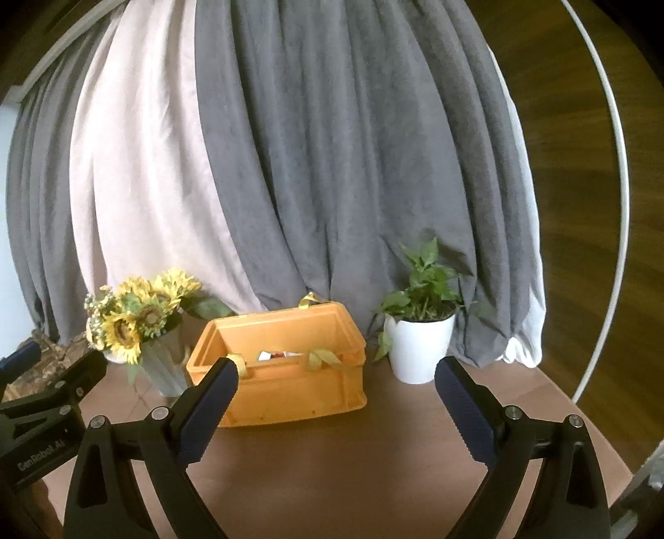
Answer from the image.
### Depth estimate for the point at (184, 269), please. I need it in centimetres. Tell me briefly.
51.4 cm from the camera.

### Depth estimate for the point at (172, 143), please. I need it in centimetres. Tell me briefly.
40.0 cm from the camera.

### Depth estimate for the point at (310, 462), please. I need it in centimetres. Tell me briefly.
32.0 cm from the camera.

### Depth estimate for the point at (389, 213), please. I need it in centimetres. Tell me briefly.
54.0 cm from the camera.

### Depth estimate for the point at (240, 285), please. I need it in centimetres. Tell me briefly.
58.7 cm from the camera.

